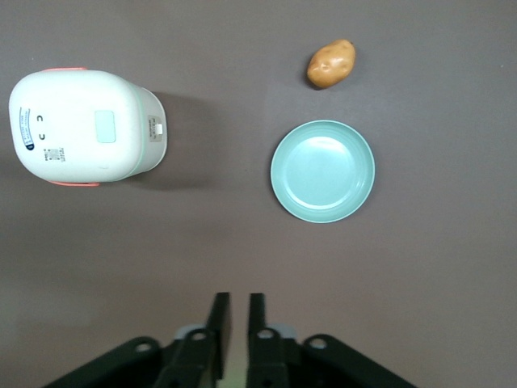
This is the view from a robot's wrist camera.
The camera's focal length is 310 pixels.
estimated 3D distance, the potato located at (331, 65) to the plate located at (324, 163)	0.179 metres
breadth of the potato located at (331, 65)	0.088 metres
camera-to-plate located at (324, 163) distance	0.607 metres
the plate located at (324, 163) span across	0.197 metres
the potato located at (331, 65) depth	0.534 metres
